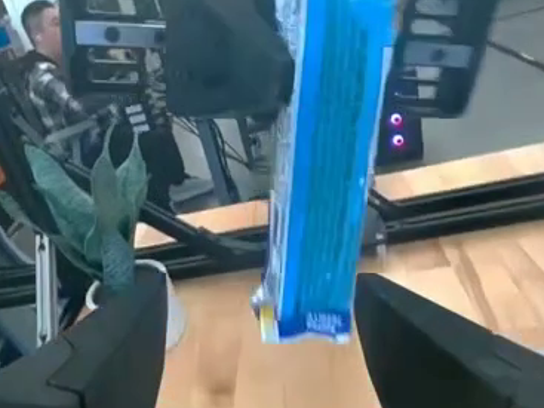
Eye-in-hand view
depth reading for the surface at [128, 393] ... 7.2 centimeters.
depth reading for the surface at [509, 356] ... 7.0 centimeters.
depth reading for the surface at [186, 386] ... 47.4 centimeters.
depth reading for the surface at [255, 282] ... 60.7 centimeters.
